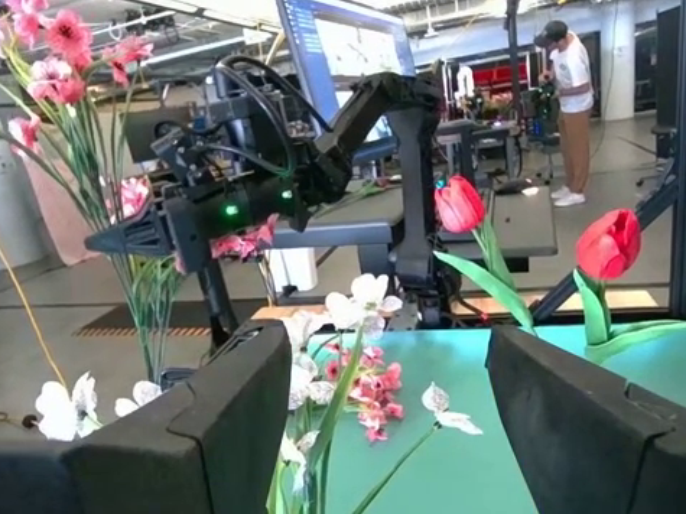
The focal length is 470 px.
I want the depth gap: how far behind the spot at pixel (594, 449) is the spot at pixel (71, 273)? about 487 centimetres
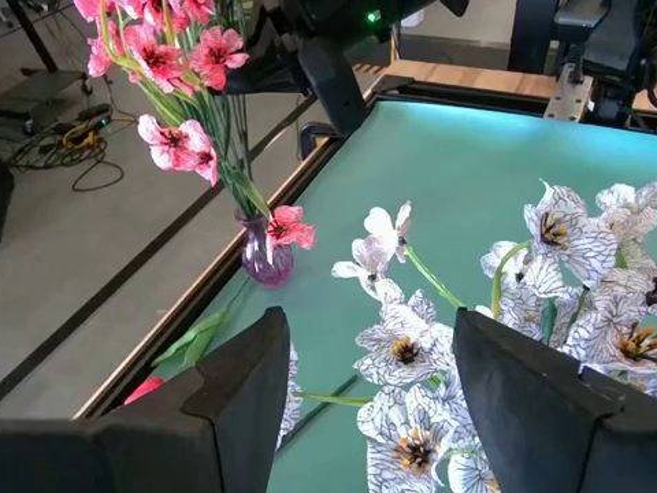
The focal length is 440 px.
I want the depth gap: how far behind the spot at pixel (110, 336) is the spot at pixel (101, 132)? about 104 centimetres
